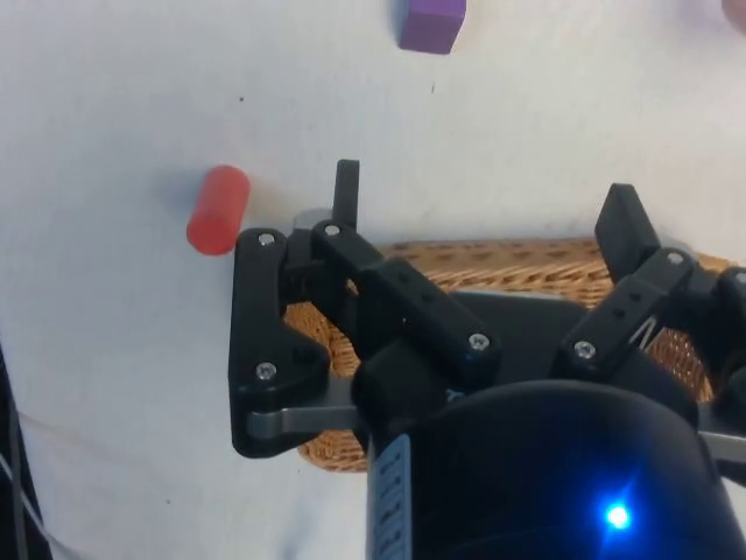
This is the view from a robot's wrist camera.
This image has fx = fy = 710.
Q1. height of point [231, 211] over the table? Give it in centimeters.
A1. 4.8

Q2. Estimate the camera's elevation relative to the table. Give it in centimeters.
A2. 40.0

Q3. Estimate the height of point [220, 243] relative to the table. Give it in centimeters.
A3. 6.1

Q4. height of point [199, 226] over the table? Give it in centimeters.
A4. 6.1

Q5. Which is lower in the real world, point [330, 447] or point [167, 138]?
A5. point [167, 138]

